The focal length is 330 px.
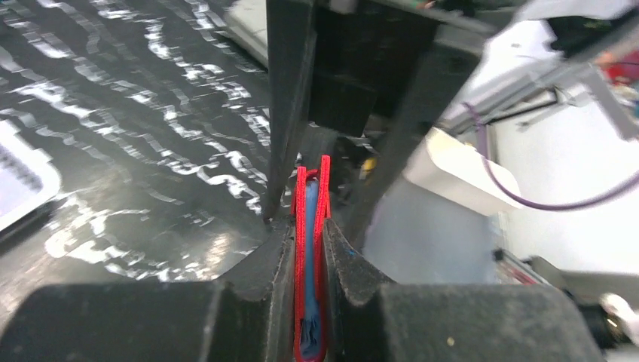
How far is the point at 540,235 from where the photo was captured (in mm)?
2185

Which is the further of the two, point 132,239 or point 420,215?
point 420,215

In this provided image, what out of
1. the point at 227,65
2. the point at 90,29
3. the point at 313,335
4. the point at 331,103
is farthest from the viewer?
the point at 227,65

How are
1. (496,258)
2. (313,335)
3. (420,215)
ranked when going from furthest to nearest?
(496,258)
(420,215)
(313,335)

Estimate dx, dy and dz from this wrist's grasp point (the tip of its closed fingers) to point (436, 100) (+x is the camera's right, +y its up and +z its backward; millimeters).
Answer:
(59, 56, 0)

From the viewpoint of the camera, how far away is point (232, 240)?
410mm

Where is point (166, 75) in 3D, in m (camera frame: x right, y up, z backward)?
(-0.203, 0.151, -0.447)

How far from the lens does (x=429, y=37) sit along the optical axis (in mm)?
143

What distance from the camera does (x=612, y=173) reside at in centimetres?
204.2

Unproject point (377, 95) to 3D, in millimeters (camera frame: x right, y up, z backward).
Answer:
(36, 50, -183)

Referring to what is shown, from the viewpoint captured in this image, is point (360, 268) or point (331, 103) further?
point (331, 103)

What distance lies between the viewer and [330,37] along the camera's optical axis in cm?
16.3

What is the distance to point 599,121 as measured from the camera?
7.461ft

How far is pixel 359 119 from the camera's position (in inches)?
8.04

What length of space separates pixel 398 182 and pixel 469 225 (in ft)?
0.78

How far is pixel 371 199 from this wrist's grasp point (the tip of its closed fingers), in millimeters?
43

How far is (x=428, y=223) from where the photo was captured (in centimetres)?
67.1

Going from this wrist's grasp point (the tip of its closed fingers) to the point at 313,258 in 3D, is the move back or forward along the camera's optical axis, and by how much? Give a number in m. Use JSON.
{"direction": "back", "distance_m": 0.033}

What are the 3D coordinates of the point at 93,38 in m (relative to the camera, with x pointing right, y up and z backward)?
(-0.277, 0.183, -0.405)

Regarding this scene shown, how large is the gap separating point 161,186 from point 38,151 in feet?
0.39

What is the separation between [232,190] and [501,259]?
26.27 inches

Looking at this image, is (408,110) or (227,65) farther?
(227,65)

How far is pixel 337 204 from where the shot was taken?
1.781ft

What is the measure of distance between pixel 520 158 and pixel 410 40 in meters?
2.98

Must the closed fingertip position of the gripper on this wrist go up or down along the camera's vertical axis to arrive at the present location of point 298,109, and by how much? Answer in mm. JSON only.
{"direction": "up", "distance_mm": 56}

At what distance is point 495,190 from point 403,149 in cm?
66.6

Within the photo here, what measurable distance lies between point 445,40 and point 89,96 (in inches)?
15.74
